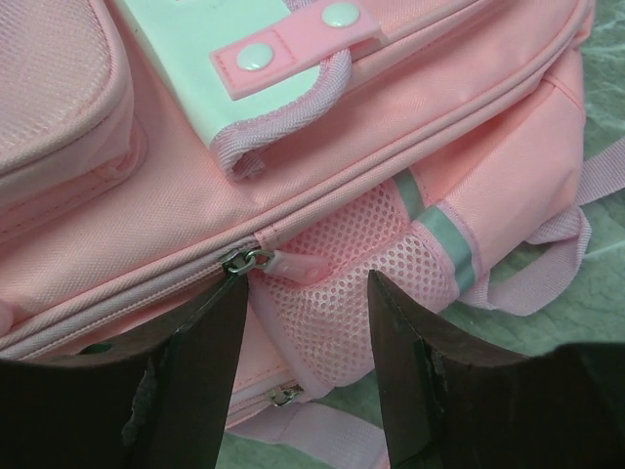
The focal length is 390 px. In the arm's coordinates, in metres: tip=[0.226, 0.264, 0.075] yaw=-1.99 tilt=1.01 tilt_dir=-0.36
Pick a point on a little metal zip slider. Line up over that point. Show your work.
Little metal zip slider: at (305, 269)
Spot straight below the gripper: (306, 280)
Offset right in the picture ≈ 0.000 m
Offset up in the picture ≈ 0.004 m
Picture right, in the arm's axes = (cos(yaw), sin(yaw)) = (cos(-1.99), sin(-1.99)) = (-0.407, -0.913)
Picture up, in the arm's axes = (-sin(yaw), cos(yaw)) = (0.913, -0.407)
Move = offset right × picture right + offset up × picture up = 0.000 × (-0.407, -0.913) + 0.004 × (0.913, -0.407) = (0.004, -0.002) m
Target = tip + move = (0.226, 0.264) + (0.004, -0.002) = (0.230, 0.262) m
Distance to move = √(0.004² + (-0.002)²) = 0.004 m
Already lined up (within 0.02 m)? 0.004 < 0.02, so yes
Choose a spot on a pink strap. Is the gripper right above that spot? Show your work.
Pink strap: at (326, 434)
Spot straight below the gripper: (306, 280)
Offset right in the picture ≈ 0.001 m
Offset up in the picture ≈ -0.081 m
Picture right, in the arm's axes = (cos(yaw), sin(yaw)) = (cos(-1.99), sin(-1.99)) = (-0.407, -0.913)
Picture up, in the arm's axes = (-sin(yaw), cos(yaw)) = (0.913, -0.407)
Move = offset right × picture right + offset up × picture up = 0.001 × (-0.407, -0.913) + (-0.081) × (0.913, -0.407) = (-0.074, 0.032) m
Target = tip + move = (0.226, 0.264) + (-0.074, 0.032) = (0.152, 0.296) m
Distance to move = √((-0.074)² + 0.032²) = 0.081 m
Lined up (within 0.02 m)? 0.081 ≥ 0.02, so no
